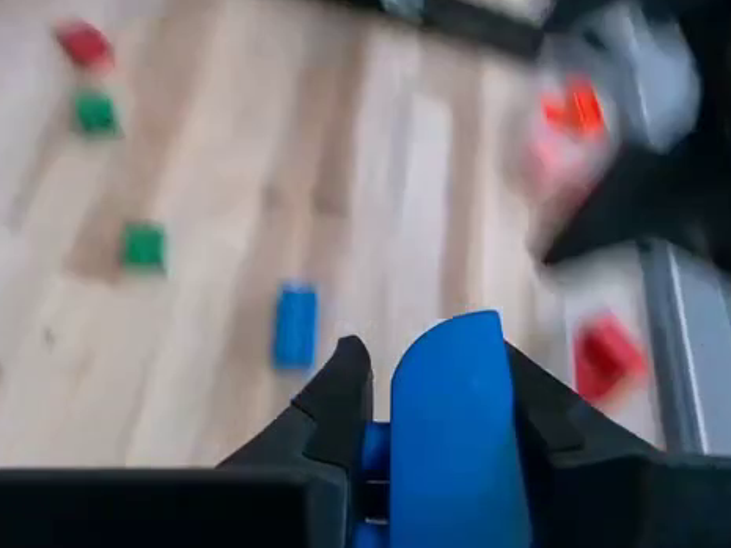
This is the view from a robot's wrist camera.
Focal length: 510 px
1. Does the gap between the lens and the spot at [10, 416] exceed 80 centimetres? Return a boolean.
false
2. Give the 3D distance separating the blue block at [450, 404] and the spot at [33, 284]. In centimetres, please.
39.7 centimetres
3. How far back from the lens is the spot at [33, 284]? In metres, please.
0.379 metres
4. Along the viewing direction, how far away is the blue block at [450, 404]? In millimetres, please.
83 millimetres
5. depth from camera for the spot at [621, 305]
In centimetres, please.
51.5 centimetres
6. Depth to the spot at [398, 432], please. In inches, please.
3.2 inches
